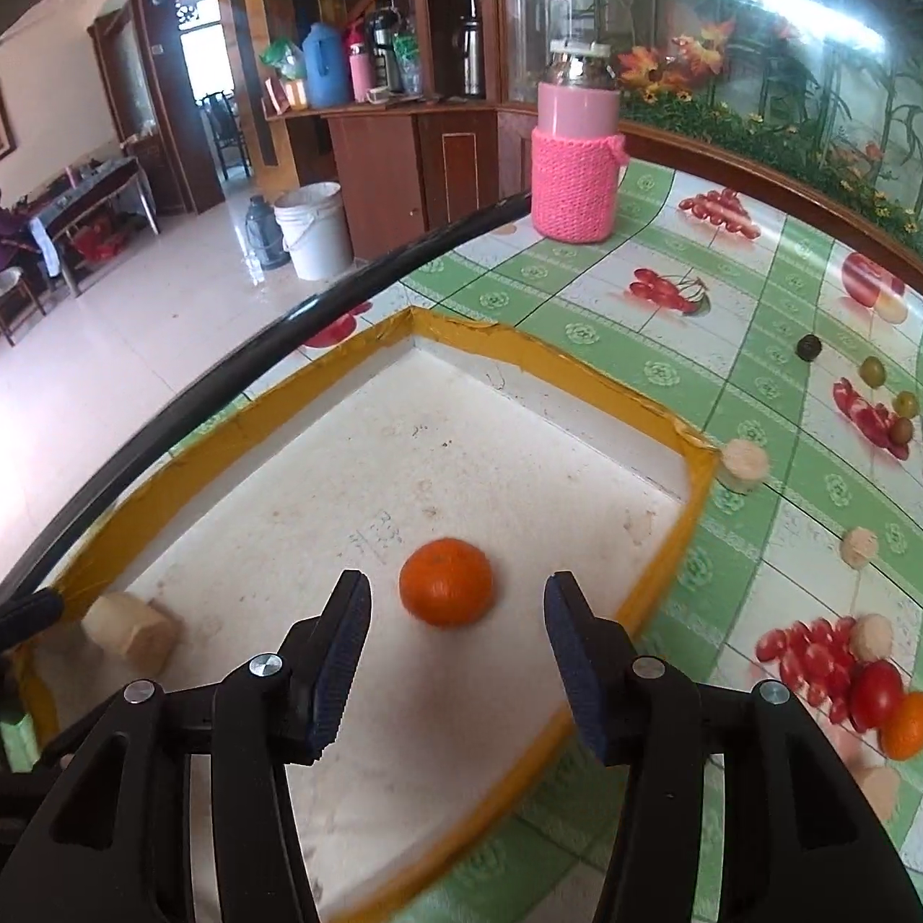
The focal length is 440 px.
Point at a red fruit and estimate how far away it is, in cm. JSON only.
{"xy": [774, 641], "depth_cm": 14.9}
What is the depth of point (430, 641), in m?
0.165
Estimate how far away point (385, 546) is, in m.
0.190
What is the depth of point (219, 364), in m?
0.264
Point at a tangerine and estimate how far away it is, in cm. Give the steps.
Location: (446, 579)
Edge pixels: (399, 582), (493, 582)
Size in pixels = 493 - 399 = 94 px
Real size ≈ 3.4 cm
Depth = focal length × real size / size in pixels = 440 × 3.4 / 94 = 15.9 cm
